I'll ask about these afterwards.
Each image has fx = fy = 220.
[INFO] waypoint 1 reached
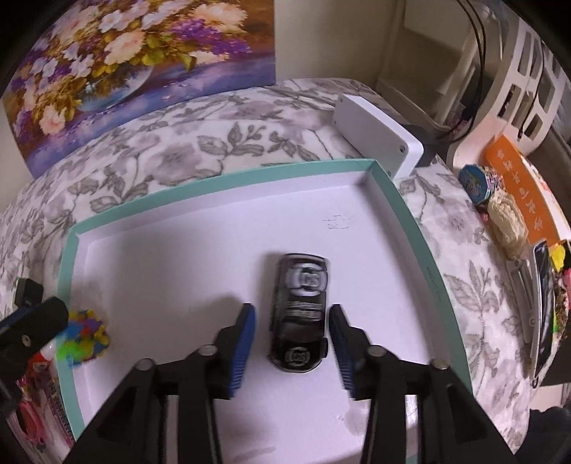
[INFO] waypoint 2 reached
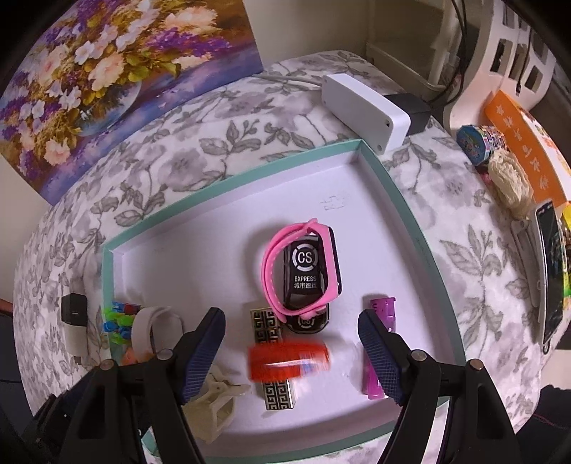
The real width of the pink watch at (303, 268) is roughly 5 cm.
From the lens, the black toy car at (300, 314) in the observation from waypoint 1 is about 11 cm away.
